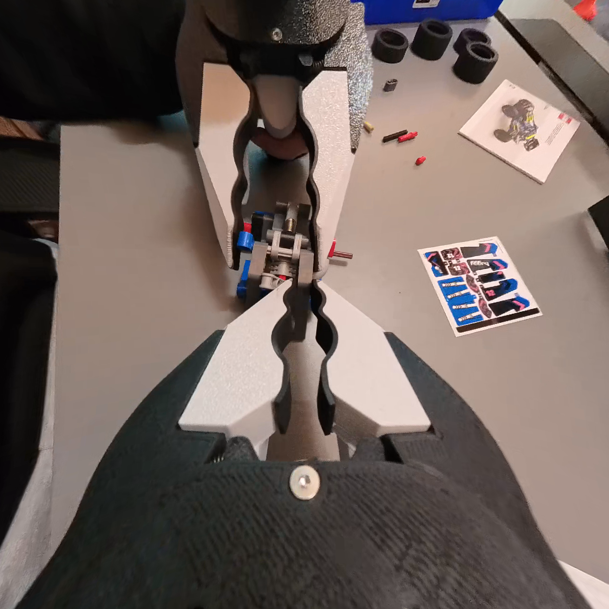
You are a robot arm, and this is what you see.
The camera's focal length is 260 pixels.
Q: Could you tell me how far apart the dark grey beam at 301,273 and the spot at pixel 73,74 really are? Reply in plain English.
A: About 251 millimeters, straight-line.
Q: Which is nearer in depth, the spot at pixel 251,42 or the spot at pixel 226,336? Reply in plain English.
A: The spot at pixel 226,336 is nearer.
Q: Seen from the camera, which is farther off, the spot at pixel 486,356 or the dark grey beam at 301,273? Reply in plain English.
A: The spot at pixel 486,356 is deeper.
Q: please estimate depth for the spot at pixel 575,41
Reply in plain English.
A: Roughly 396 millimeters.
